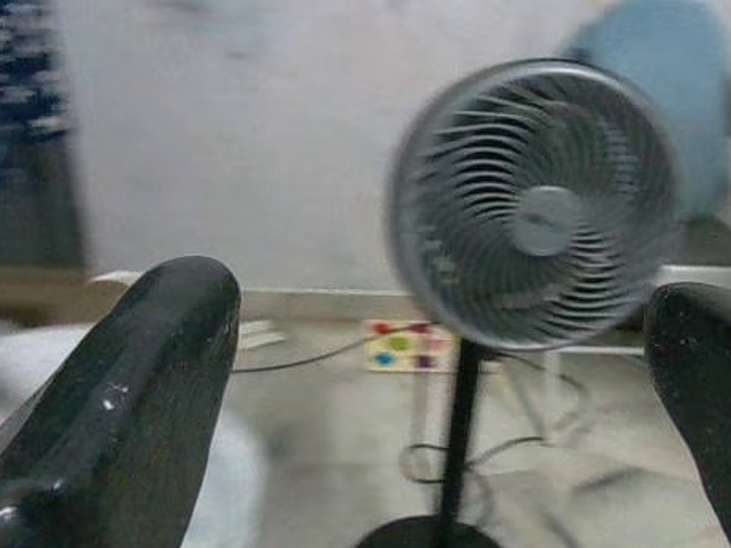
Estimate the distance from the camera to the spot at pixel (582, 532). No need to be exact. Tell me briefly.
Approximately 1082 millimetres.
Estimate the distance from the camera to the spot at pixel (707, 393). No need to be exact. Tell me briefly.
Approximately 84 millimetres.
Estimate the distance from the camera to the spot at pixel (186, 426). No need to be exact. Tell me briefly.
Approximately 80 millimetres.
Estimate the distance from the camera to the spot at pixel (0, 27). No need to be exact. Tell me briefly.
Approximately 951 millimetres.
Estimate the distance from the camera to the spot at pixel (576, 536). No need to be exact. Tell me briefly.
Approximately 1075 millimetres.
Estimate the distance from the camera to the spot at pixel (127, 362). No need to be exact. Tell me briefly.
Approximately 68 millimetres.
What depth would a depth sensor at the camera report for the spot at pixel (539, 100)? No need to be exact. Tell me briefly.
Somewhere near 537 millimetres.
